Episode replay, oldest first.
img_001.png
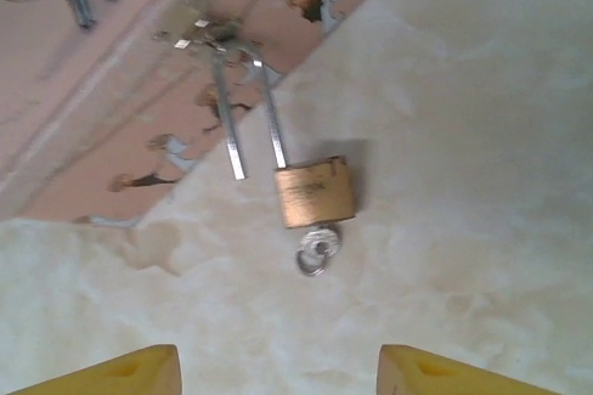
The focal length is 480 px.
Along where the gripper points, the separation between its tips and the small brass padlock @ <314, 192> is 10.5 cm.
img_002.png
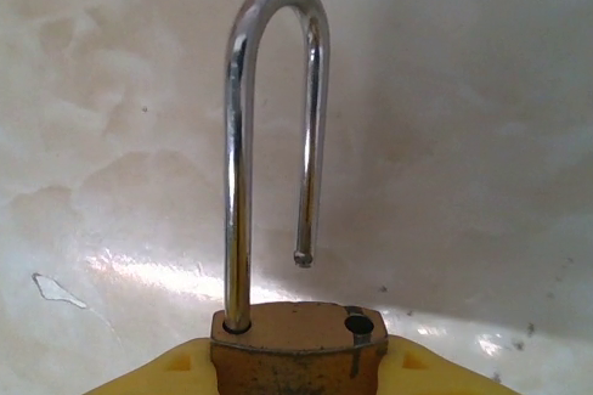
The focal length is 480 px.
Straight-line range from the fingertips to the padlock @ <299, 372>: 1.5 cm.
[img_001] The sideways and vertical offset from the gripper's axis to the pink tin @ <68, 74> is 7.5 cm to the left and 3.5 cm up.
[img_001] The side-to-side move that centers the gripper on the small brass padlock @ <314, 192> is 1.5 cm to the right.
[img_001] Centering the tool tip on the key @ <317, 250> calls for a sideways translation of 1.8 cm to the right.
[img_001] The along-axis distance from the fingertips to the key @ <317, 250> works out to 10.8 cm.
